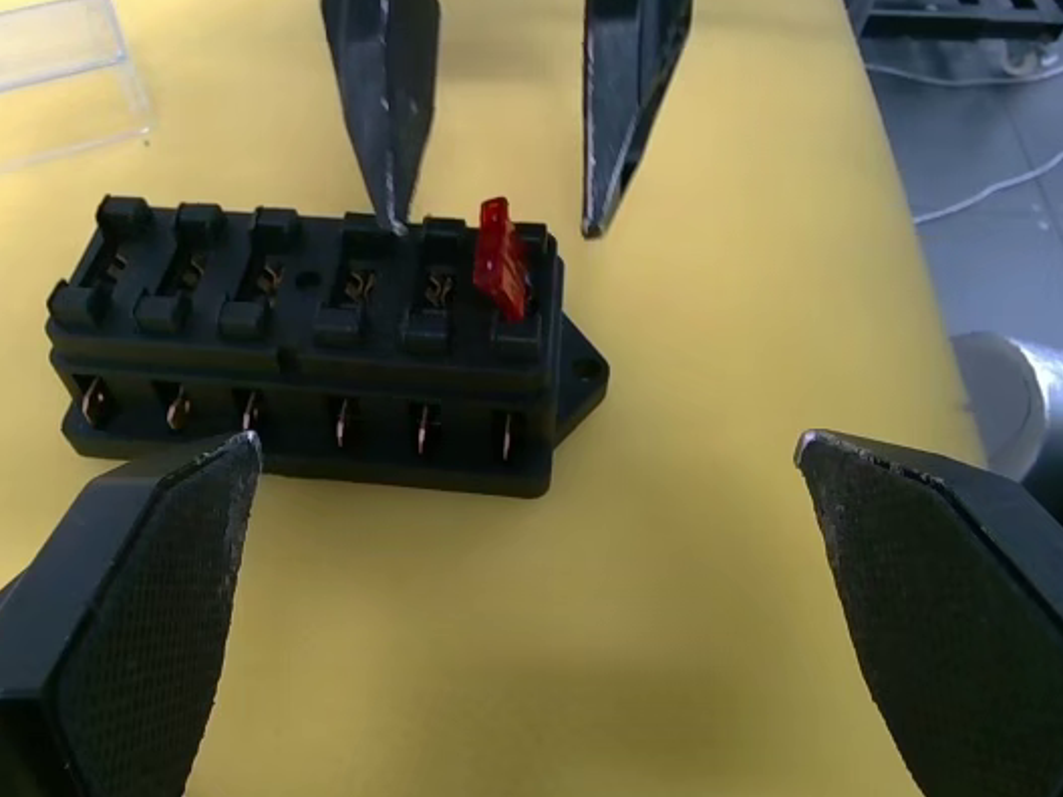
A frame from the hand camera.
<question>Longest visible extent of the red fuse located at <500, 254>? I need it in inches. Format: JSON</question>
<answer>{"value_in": 0.8}</answer>
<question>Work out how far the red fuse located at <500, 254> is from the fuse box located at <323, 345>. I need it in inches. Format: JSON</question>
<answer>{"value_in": 1.4}</answer>
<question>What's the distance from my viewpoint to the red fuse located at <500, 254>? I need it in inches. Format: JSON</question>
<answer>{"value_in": 5.4}</answer>
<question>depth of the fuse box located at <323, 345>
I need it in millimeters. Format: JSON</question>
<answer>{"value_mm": 137}</answer>
